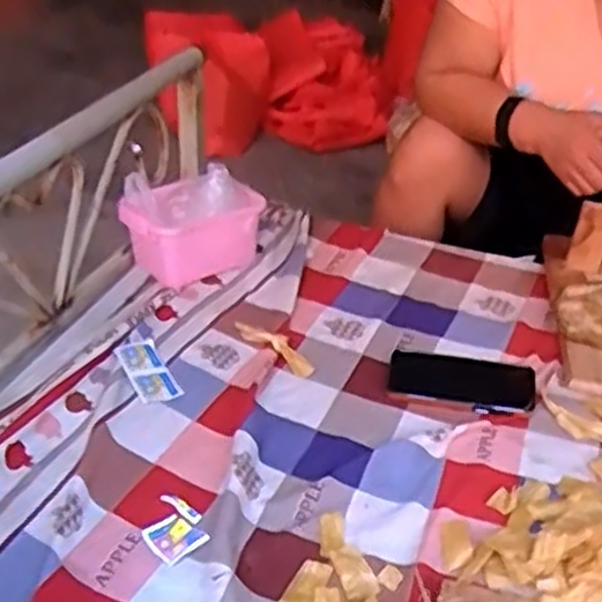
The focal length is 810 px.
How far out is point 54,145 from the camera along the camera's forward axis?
0.900 metres

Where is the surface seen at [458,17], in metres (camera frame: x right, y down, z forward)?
(0.222, -0.395, 1.195)

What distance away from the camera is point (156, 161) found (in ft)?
3.701

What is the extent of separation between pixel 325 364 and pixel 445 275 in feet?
0.890

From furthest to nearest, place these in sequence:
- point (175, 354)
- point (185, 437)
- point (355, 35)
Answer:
1. point (355, 35)
2. point (175, 354)
3. point (185, 437)

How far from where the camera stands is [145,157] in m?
1.112

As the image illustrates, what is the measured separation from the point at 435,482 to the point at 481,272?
0.419 meters

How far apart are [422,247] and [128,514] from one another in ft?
1.952

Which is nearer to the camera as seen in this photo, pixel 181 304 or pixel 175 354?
pixel 175 354

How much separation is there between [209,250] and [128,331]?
165 mm

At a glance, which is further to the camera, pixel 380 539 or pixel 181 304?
pixel 181 304

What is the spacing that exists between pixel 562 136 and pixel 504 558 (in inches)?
25.55

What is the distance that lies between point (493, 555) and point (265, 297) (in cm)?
47.1

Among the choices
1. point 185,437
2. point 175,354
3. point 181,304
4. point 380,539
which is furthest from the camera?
point 181,304

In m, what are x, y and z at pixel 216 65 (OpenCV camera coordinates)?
(-0.217, -0.598, 2.167)

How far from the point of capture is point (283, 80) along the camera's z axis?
2.303 meters

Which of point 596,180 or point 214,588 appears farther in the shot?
point 596,180

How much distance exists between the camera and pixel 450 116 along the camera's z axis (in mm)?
1282

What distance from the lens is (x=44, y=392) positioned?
85.1 centimetres

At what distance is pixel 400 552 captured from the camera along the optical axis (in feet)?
2.309

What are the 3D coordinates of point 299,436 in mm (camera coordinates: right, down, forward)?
(-1, 140, 829)

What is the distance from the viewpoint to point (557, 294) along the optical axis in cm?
101.4

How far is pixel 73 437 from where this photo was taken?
80.8 cm
